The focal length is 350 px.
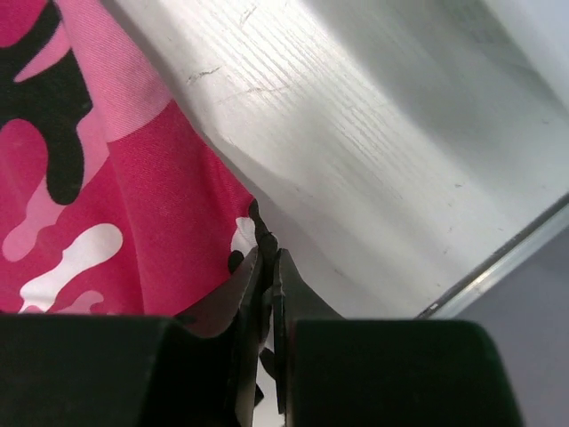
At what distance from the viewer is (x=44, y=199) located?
0.175 m

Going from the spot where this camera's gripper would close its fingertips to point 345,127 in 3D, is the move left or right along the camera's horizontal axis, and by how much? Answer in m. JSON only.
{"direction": "right", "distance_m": 0.035}

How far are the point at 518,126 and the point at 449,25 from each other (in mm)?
56

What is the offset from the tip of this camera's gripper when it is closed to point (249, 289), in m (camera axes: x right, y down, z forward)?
(-0.004, 0.003, -0.051)

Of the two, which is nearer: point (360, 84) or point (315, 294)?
point (315, 294)

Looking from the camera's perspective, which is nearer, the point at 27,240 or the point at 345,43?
the point at 345,43

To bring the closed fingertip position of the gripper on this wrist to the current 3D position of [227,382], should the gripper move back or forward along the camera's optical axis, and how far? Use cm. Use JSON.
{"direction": "back", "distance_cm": 9.5}

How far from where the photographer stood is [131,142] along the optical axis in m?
0.152

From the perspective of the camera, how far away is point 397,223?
17.5 centimetres

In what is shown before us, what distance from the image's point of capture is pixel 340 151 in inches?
6.56

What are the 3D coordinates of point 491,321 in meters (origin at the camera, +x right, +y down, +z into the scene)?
(0.114, 0.057, 0.191)

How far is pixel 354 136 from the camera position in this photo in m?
0.164

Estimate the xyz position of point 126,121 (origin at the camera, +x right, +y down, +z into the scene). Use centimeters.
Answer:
(-6.9, -4.2, 15.0)

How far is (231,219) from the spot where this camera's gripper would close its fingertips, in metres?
0.032

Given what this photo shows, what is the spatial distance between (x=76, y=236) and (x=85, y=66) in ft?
0.274

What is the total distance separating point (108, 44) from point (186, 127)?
0.046m

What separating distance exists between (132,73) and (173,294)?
100 millimetres

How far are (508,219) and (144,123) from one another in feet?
0.589

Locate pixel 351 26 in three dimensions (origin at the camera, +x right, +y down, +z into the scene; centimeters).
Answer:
(2.9, -8.4, 15.1)

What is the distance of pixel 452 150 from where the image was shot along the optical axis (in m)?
0.164

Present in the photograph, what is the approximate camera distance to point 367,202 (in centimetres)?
17.3

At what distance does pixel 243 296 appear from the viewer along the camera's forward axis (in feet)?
0.303

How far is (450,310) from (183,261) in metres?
0.145

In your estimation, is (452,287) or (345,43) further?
(452,287)

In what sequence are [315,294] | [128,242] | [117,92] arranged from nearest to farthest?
1. [315,294]
2. [117,92]
3. [128,242]

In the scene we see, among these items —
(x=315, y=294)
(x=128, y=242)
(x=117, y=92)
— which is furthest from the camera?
(x=128, y=242)

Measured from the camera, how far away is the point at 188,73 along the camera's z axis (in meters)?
0.160
